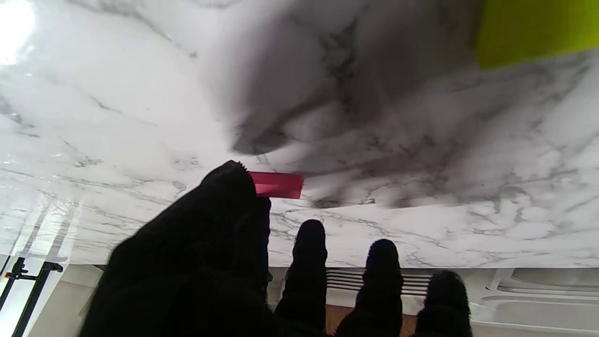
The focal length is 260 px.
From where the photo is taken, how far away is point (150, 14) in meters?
0.064

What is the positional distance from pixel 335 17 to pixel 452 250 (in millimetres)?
287

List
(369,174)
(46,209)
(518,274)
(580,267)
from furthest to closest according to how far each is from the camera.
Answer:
1. (518,274)
2. (580,267)
3. (46,209)
4. (369,174)

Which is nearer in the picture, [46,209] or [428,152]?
[428,152]

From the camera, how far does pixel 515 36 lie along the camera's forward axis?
0.183 feet

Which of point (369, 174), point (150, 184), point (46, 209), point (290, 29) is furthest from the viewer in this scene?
point (46, 209)

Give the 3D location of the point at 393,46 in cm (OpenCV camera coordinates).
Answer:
(2.6, -3.5, 6.7)

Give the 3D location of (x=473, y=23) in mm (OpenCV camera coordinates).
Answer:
(43, -37, 60)

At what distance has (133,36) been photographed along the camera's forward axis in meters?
0.070

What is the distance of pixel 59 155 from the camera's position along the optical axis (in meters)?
0.137

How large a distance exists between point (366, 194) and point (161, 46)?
0.126 m

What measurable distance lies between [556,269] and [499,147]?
38.3 cm

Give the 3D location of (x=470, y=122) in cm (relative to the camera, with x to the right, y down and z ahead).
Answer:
(6.3, -2.0, 9.1)

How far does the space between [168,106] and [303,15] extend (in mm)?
61

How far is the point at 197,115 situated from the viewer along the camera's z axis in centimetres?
9.9

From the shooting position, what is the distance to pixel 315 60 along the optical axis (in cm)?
7.3

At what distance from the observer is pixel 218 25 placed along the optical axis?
6.5 centimetres

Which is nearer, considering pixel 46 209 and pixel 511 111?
pixel 511 111

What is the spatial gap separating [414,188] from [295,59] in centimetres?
10.6

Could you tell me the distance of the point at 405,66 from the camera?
0.073m

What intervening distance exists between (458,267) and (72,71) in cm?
45.8

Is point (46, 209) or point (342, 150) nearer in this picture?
point (342, 150)

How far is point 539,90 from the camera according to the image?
0.249ft
